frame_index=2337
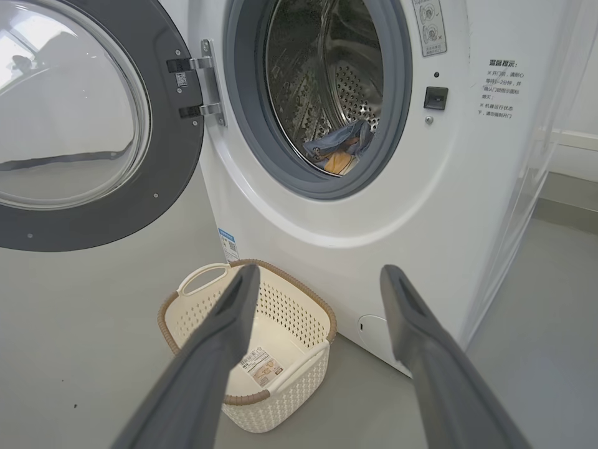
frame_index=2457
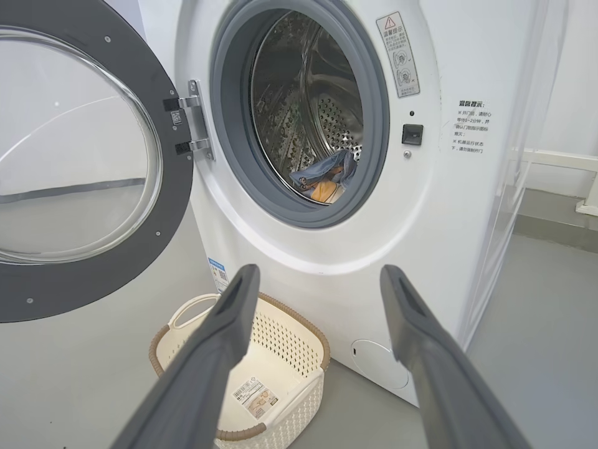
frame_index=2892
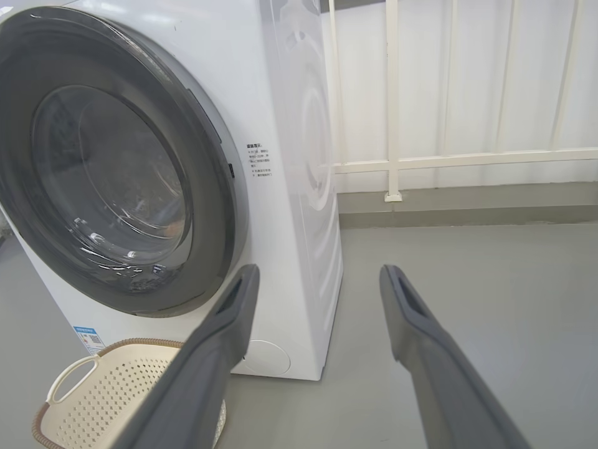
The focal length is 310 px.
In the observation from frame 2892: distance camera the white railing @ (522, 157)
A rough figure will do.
100 cm

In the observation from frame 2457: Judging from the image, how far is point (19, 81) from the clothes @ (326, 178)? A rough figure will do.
46 cm

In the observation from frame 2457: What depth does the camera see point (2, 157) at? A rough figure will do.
39 cm

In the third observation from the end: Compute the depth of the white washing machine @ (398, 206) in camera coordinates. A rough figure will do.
37 cm

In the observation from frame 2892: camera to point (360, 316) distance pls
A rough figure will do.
75 cm

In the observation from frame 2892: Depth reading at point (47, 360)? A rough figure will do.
79 cm

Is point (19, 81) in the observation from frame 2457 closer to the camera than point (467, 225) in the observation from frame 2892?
yes

